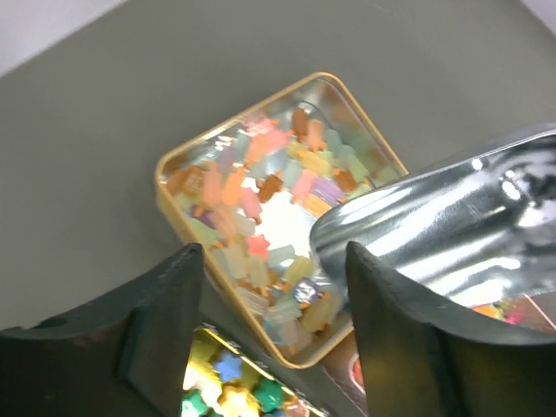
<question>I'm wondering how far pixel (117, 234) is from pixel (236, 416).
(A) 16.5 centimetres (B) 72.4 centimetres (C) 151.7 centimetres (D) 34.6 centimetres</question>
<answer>(A)</answer>
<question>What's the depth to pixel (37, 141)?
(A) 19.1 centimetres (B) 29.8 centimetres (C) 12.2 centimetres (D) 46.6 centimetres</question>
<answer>(B)</answer>
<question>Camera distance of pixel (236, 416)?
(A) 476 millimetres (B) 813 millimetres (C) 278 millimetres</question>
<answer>(C)</answer>
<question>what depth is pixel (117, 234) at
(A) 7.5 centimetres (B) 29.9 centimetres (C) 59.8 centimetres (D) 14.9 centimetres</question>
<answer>(B)</answer>
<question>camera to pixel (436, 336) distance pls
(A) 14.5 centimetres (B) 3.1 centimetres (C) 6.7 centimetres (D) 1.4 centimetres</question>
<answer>(C)</answer>
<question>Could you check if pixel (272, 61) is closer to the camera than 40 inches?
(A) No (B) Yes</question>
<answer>(B)</answer>
